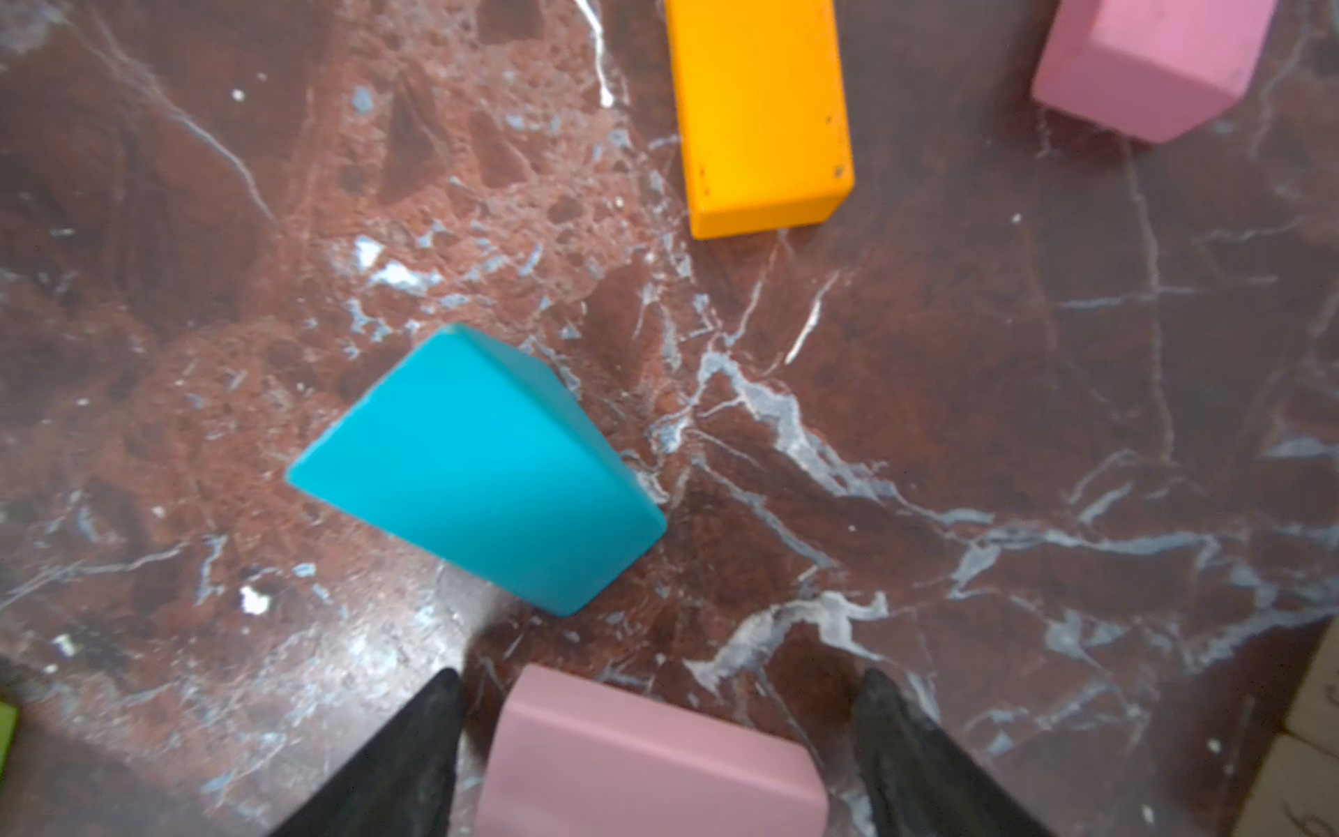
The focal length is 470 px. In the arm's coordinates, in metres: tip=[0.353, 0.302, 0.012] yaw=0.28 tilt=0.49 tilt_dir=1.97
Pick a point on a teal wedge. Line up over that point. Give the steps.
Teal wedge: pixel (479, 471)
Where the gripper would land: (647, 691)
Gap right in the picture ≈ -0.024 m
Gap up in the picture ≈ 0.043 m
Picture right, in the arm's axes = (cos(yaw), sin(yaw)) = (cos(0.28), sin(0.28)) = (0.961, 0.276)
Picture up, in the arm's axes = (-sin(yaw), cos(yaw)) = (-0.276, 0.961)
Move = gap right × picture right + gap up × picture up = -0.024 × (0.961, 0.276) + 0.043 × (-0.276, 0.961) = (-0.035, 0.035) m
Target = tip + move = (0.353, 0.302) + (-0.035, 0.035) = (0.318, 0.337) m
Distance to move = √((-0.035)² + 0.035²) = 0.049 m
Lined up before the move (within 0.02 m)? 0.049 ≥ 0.02, so no
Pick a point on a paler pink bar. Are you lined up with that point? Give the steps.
Paler pink bar: pixel (651, 761)
Where the gripper would land: (647, 691)
Gap right in the picture ≈ 0.002 m
Gap up in the picture ≈ -0.007 m
Picture right, in the arm's axes = (cos(yaw), sin(yaw)) = (cos(0.28), sin(0.28)) = (0.961, 0.276)
Picture up, in the arm's axes = (-sin(yaw), cos(yaw)) = (-0.276, 0.961)
Move = gap right × picture right + gap up × picture up = 0.002 × (0.961, 0.276) + (-0.007) × (-0.276, 0.961) = (0.004, -0.006) m
Target = tip + move = (0.353, 0.302) + (0.004, -0.006) = (0.357, 0.296) m
Distance to move = √(0.004² + (-0.006)²) = 0.007 m
Lined up (within 0.02 m)? 0.007 < 0.02, so yes
